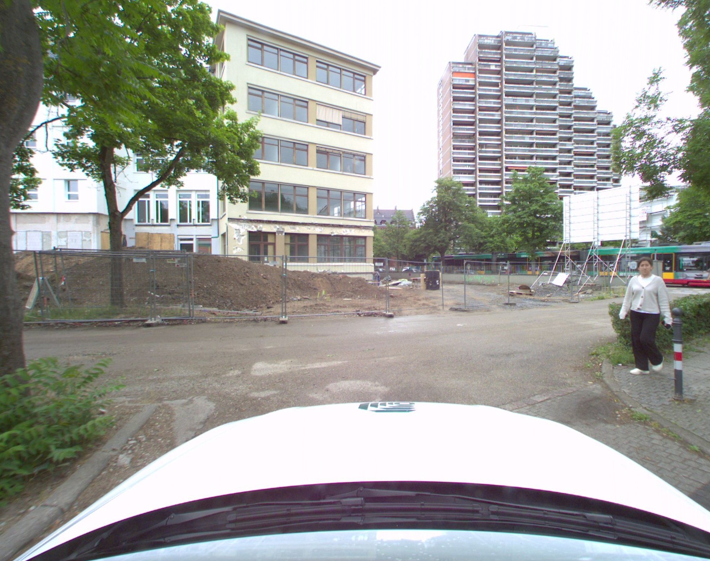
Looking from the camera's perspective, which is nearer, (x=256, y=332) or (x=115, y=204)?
(x=256, y=332)

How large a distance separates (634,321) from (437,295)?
1664 cm

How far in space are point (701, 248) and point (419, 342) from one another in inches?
1195

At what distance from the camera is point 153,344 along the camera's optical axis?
7.79 m

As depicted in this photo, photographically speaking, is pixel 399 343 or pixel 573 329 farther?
pixel 573 329

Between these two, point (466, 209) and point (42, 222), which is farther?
point (466, 209)

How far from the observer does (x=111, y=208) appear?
10.9 meters

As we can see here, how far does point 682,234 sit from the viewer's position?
33.3 m

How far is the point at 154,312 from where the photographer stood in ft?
35.5

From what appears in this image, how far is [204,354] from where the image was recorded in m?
6.79

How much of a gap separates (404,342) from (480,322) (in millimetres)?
3721

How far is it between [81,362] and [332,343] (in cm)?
505

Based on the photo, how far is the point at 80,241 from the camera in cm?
3025

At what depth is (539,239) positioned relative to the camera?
31.1 m

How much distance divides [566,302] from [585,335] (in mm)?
9326

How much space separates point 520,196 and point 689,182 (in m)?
27.7

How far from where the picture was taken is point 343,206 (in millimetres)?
38850

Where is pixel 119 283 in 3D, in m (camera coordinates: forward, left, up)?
(11.04, 7.08, -0.09)

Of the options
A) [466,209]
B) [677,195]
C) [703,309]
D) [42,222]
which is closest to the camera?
[703,309]

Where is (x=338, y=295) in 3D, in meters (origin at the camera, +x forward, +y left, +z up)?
(19.32, 0.88, -0.83)

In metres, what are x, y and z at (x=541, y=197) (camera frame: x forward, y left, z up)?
(30.12, -17.10, 7.52)

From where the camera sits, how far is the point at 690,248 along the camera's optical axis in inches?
978

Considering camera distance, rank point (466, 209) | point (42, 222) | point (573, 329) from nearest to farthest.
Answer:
point (573, 329) < point (42, 222) < point (466, 209)
